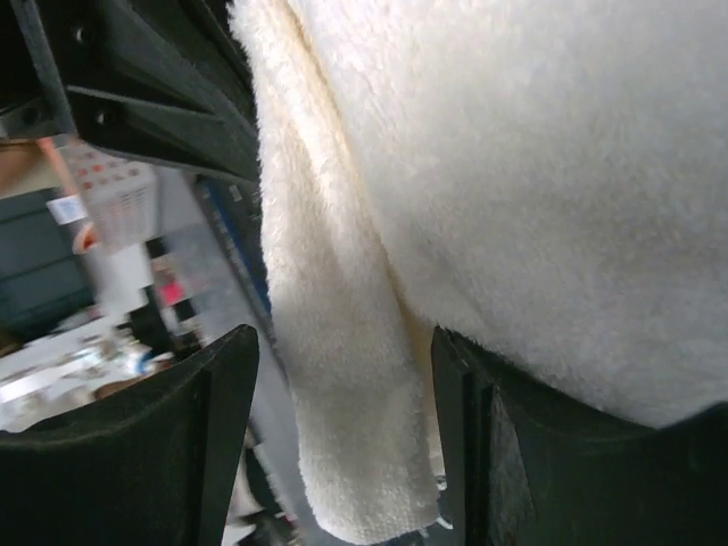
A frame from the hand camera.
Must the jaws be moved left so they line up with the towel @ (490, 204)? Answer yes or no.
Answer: No.
